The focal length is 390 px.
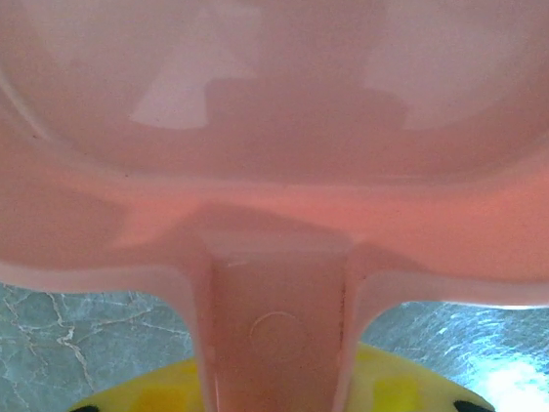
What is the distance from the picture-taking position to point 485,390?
0.511 ft

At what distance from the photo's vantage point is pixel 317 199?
0.247 ft

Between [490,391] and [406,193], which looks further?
[490,391]

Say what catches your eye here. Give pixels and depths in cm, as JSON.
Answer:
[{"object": "pink dustpan", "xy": [275, 128], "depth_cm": 8.1}]

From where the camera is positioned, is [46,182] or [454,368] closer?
[46,182]

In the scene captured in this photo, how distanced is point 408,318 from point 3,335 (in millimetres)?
154

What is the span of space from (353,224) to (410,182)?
2.1 centimetres

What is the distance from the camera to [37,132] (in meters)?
0.081

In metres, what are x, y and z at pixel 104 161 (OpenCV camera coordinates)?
(-0.037, -0.010, 0.083)

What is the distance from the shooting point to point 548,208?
2.61 inches

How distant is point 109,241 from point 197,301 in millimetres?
19

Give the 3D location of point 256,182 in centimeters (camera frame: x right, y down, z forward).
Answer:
(-0.4, -0.5, 8.2)

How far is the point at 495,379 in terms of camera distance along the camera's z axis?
151 mm

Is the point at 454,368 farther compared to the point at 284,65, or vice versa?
the point at 454,368

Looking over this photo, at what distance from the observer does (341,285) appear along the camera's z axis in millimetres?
60

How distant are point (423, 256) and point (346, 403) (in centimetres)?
2.8

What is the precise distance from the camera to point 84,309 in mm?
137

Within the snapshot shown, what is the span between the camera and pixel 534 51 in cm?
7.5
